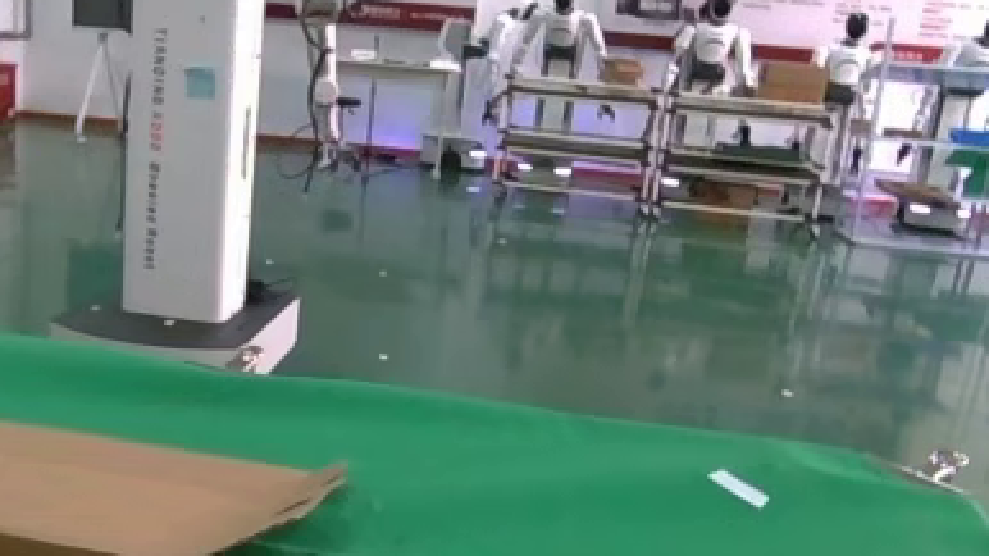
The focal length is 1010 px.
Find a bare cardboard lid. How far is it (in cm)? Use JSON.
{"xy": [134, 513], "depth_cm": 53.3}
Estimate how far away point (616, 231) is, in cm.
533.0
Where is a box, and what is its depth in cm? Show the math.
Position in the image: (790, 83)
Opposite edges: (761, 79), (827, 86)
Size in pixels = sqrt((827 - 761)^2 + (86 - 79)^2) = 66 px
Real size: about 36.3 cm
Distance = focal length * real size / size in pixels = 1010 * 36.3 / 66 = 555.5 cm
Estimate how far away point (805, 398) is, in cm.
320.1
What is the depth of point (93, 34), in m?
6.772
